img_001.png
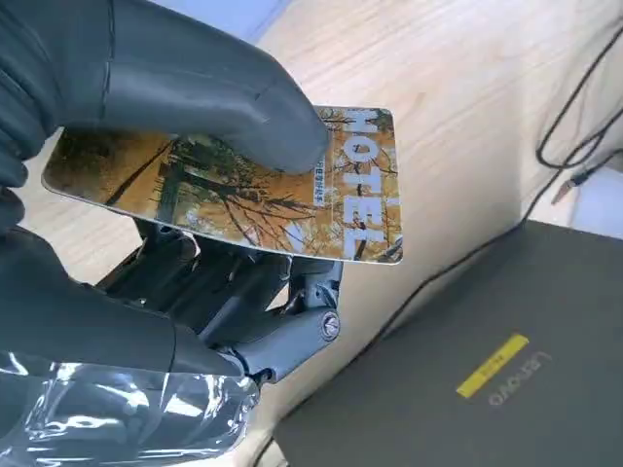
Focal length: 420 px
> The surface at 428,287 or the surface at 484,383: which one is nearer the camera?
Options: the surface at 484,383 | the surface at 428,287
the surface at 484,383
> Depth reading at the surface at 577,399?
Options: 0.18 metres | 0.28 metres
0.28 metres
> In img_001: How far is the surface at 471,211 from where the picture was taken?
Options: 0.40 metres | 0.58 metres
0.40 metres
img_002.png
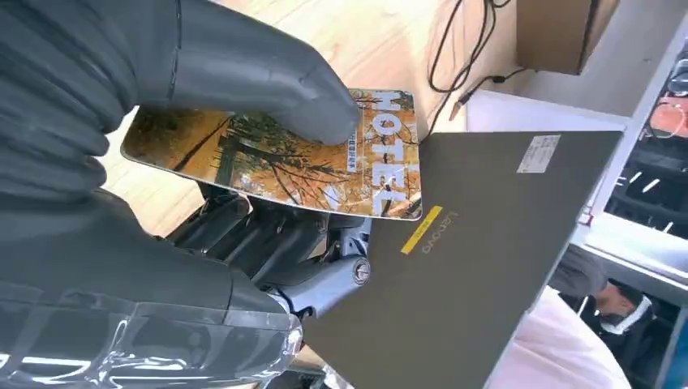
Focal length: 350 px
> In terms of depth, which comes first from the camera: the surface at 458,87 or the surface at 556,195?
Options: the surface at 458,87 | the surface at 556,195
the surface at 556,195
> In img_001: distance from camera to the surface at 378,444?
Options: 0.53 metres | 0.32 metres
0.32 metres
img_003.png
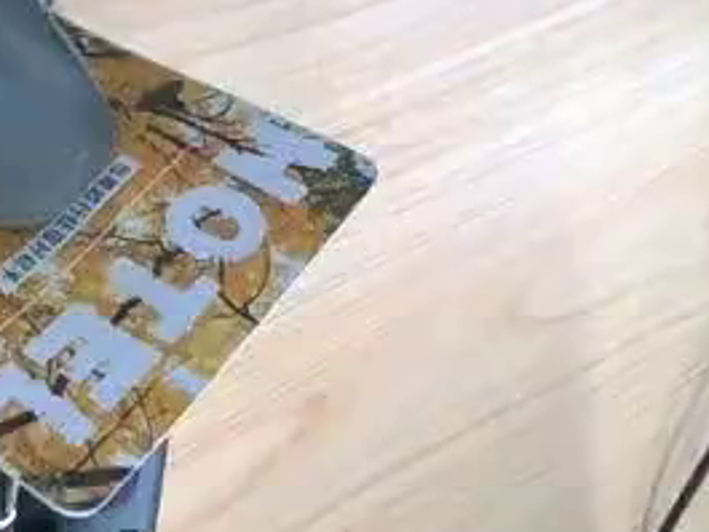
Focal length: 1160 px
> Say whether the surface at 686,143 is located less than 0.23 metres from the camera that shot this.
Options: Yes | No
No
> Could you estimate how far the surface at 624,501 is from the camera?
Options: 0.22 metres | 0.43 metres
0.43 metres
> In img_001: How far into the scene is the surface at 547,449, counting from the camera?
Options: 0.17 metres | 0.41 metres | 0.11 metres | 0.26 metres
0.26 metres
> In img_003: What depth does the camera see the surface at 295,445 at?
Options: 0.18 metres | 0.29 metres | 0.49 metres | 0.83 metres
0.29 metres
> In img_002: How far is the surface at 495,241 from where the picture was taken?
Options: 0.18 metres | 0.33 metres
0.33 metres
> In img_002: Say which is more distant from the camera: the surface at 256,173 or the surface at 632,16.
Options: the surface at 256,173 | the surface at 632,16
the surface at 632,16
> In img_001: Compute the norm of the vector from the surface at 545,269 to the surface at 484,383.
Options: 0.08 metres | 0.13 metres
0.13 metres
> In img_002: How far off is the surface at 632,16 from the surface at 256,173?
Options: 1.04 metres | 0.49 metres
1.04 metres
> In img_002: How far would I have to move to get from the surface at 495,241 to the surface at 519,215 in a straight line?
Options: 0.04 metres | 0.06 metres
0.04 metres
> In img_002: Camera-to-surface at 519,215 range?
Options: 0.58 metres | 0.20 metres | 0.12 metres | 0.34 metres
0.34 metres
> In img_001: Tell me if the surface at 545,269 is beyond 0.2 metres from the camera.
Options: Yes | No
Yes
